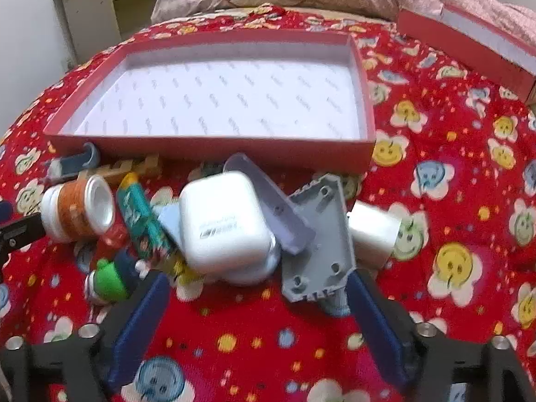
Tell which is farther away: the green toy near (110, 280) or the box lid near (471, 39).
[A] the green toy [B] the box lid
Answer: B
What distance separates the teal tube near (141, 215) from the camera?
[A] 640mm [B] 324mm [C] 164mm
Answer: C
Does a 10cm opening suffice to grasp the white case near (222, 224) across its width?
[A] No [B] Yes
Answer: B
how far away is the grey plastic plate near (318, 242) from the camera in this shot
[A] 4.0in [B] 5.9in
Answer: B
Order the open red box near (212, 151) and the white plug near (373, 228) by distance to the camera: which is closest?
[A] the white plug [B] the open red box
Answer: A
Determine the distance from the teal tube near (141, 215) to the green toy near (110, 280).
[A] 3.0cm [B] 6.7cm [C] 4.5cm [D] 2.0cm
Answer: C
